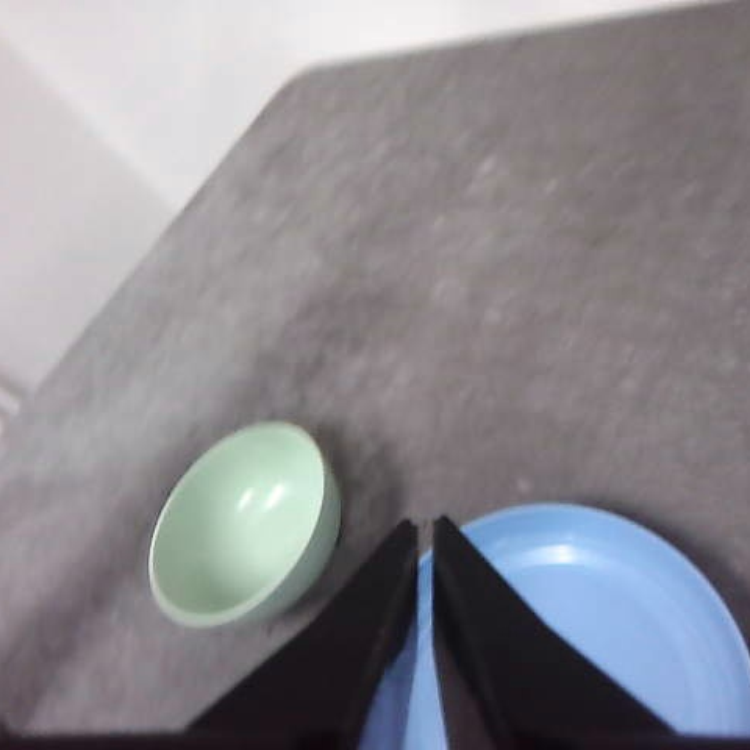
How much lateral travel brings the tool tip in line with the blue plate seen at (613, 627), in centimeters? I'd say 9.5 cm to the right.
How much lateral travel brings the tool tip in line with the green bowl seen at (246, 524), in centimeters? I'd say 12.7 cm to the left.
Give the along-axis distance from the fingertip plane to the green bowl seen at (246, 524). [centimeters] Close to 33.1 cm.
Does the TCP fall short of the blue plate seen at (613, 627) after 9 cm along its heading? Reply YES or NO. YES
